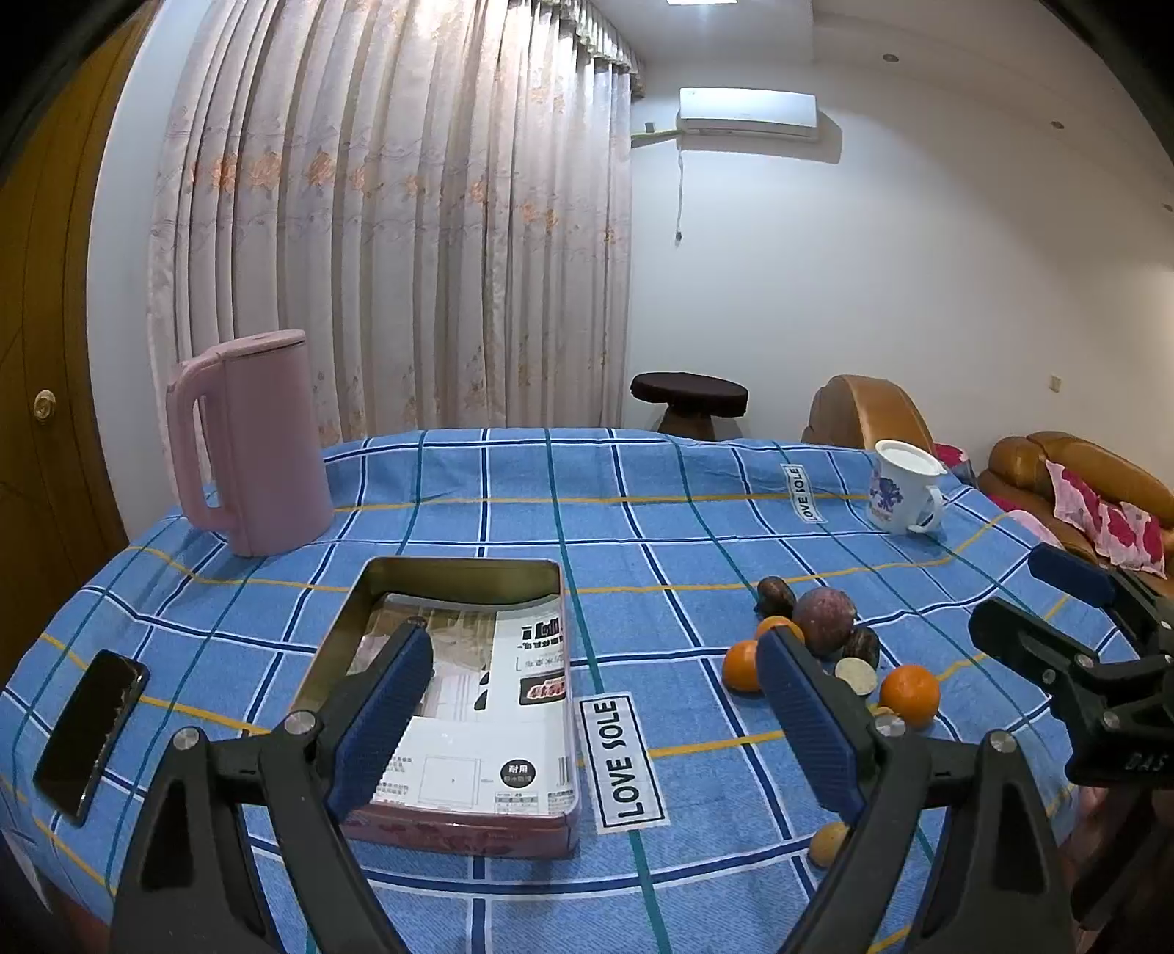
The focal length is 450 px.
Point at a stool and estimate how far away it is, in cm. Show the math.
Position in the image: (690, 395)
Endpoints: (633, 396), (743, 414)
Apparent size = √((743 − 633)² + (414 − 396)²) = 111 px
Actual size ≈ 57.2 cm
Depth = focal length × actual size / apparent size = 450 × 57.2 / 111 = 231.9 cm
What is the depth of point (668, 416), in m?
2.314
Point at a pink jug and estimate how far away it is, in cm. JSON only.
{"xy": [250, 385], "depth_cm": 31.8}
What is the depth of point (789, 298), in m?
2.232
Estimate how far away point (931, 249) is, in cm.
170.2
